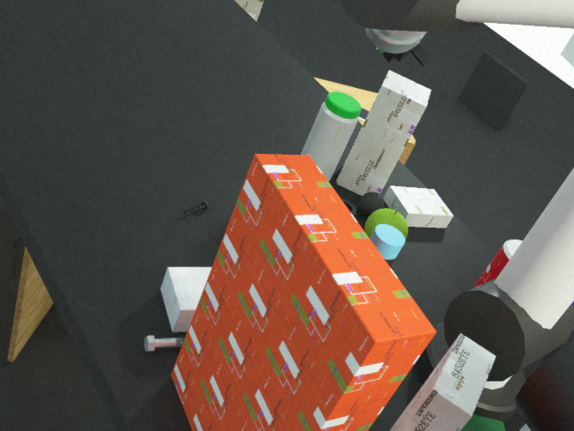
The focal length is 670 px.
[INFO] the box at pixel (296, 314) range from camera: 48.6 centimetres
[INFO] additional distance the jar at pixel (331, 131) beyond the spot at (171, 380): 32.0 centimetres
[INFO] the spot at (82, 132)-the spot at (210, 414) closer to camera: The spot at (210, 414)
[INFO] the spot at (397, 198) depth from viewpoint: 107.4 centimetres
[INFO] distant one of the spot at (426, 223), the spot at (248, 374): The spot at (426, 223)
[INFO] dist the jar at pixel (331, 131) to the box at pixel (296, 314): 56.3 centimetres
